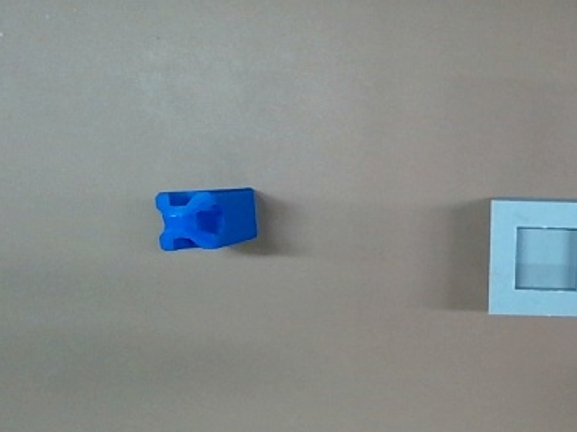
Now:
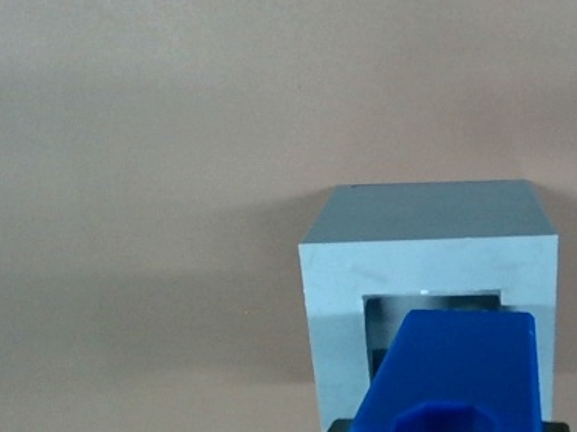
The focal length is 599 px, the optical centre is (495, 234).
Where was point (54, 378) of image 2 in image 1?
[330, 294]
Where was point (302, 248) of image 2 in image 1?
[492, 202]
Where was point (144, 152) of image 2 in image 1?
[401, 173]
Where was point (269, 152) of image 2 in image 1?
[461, 177]
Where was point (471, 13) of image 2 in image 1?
[566, 114]
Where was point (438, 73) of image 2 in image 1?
[548, 142]
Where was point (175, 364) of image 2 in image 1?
[394, 291]
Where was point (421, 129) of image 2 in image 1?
[538, 169]
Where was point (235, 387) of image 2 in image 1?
[423, 309]
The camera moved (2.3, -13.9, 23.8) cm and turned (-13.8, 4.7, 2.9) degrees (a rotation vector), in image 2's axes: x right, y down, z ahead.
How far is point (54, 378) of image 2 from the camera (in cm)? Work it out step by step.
In image 1: (330, 294)
Lens distortion: too large to triangulate
Depth by eye ≈ 29.5 cm
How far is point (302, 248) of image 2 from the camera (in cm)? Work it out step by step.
In image 1: (492, 202)
Lens distortion: small
Without the rotation = (492, 202) rotated by (13.8, -4.7, -2.9) degrees = (436, 54)
Disparity in y = 54 - 248 = -194 px
Pixels from centre = 54 - 234 = -180 px
Depth = (focal length * move down - pixels from centre * move ahead) / disparity = (599 * (-13.9) - (-180) * 23.8) / (-194) = (-8326.1 - (-4284)) / (-194) = -4042.1 / (-194) = 20.8 cm
